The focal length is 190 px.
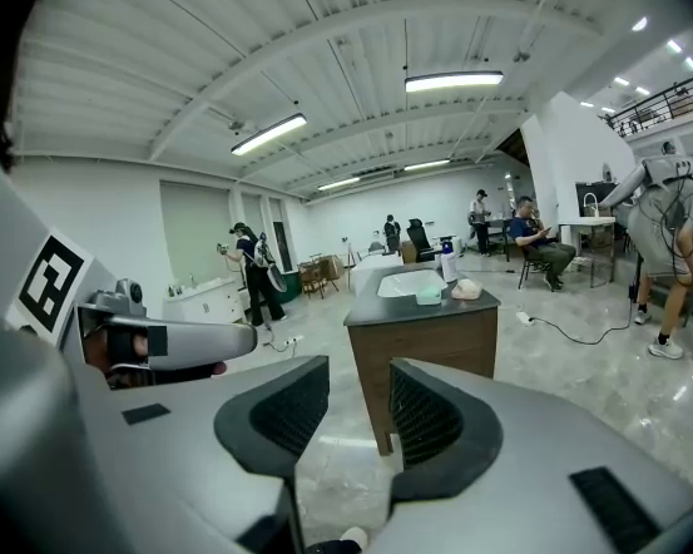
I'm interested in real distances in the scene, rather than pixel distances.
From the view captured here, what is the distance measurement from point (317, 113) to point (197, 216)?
2.76 metres

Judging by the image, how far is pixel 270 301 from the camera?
2.90 meters

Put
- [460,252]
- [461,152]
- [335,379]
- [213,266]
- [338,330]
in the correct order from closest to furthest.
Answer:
[335,379] → [338,330] → [213,266] → [461,152] → [460,252]

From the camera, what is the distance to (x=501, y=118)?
226.7 centimetres

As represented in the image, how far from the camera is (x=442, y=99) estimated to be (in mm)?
2012

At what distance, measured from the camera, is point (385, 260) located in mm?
3049

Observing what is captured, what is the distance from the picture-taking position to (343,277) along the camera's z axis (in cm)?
508.8

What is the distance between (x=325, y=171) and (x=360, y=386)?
483.5 cm

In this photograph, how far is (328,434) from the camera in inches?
36.62

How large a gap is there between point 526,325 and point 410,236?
2.16m

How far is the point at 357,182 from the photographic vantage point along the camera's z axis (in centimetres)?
475.8

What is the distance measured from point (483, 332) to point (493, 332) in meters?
0.04

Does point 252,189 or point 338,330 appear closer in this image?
point 338,330

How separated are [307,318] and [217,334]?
2761 millimetres

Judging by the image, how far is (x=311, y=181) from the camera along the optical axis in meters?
4.71

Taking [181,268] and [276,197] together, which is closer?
[181,268]

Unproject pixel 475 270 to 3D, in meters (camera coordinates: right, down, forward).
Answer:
(2.426, -0.110, 3.147)

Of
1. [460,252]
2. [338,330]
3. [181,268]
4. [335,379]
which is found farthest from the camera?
[460,252]

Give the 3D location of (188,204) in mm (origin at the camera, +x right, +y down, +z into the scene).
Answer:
(-2884, -1261, 2794)

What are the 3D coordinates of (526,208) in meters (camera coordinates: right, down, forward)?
(2.212, -0.821, 1.691)

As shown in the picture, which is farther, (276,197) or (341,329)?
(276,197)

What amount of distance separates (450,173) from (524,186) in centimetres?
202.0

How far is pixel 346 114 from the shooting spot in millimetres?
2357
